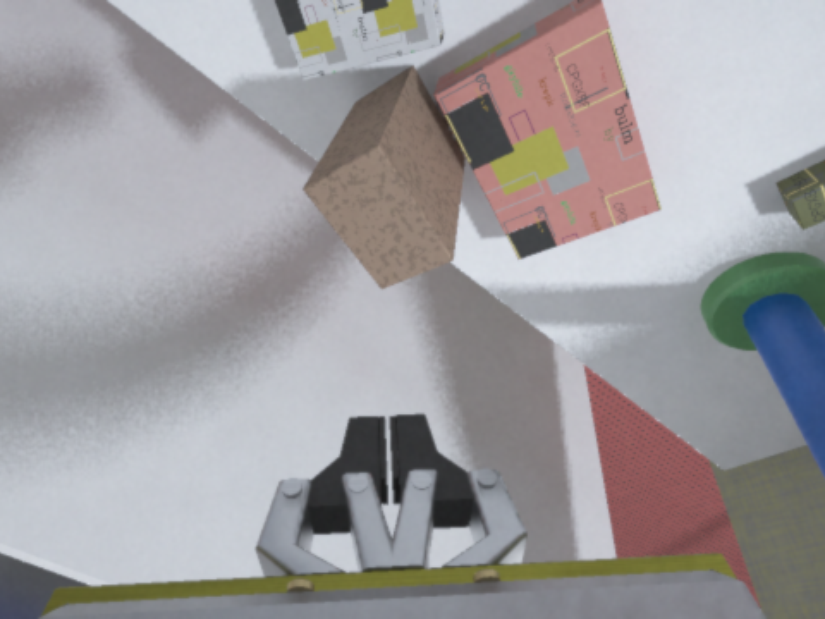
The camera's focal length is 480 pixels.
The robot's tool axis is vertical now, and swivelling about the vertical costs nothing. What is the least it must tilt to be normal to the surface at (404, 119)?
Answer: around 90°
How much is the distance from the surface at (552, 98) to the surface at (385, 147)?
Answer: around 0.121 m
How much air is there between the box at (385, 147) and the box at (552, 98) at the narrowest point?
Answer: around 0.008 m
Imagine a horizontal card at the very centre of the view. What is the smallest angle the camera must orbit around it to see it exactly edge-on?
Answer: around 47°
